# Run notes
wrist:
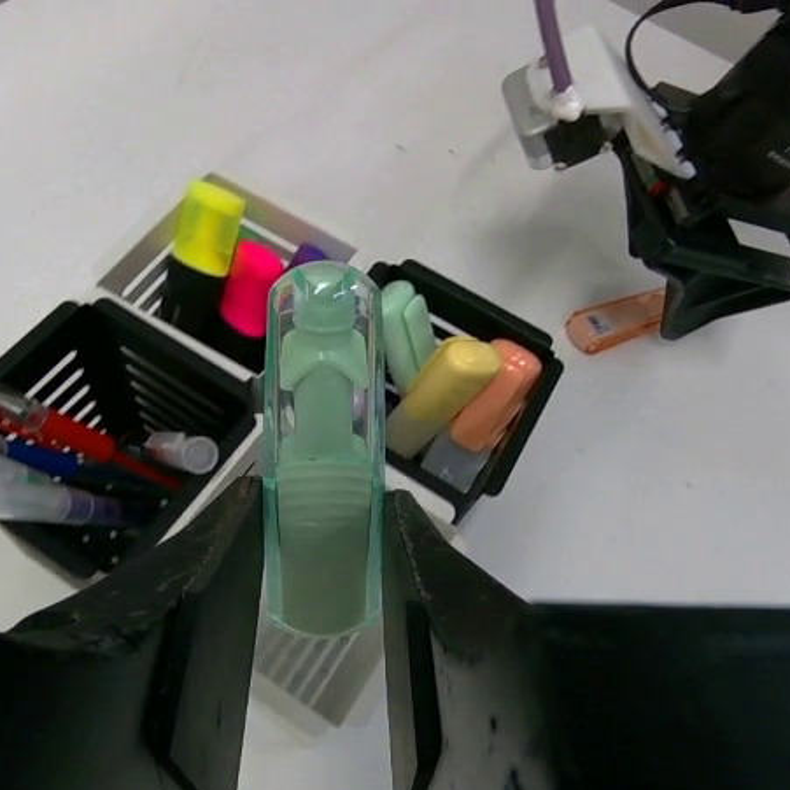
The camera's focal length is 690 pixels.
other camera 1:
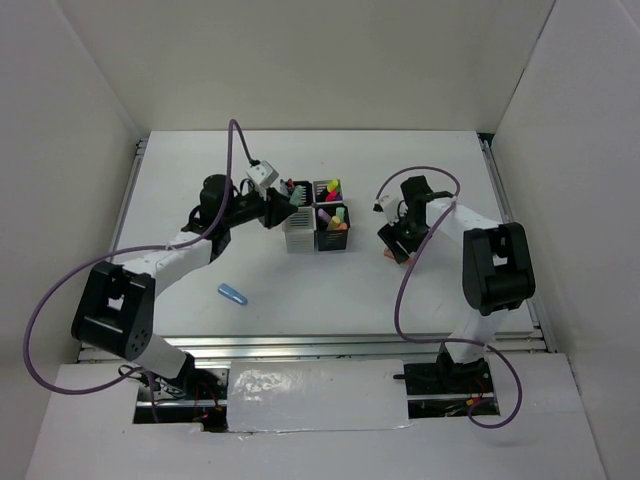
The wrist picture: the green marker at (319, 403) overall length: 7.9 centimeters
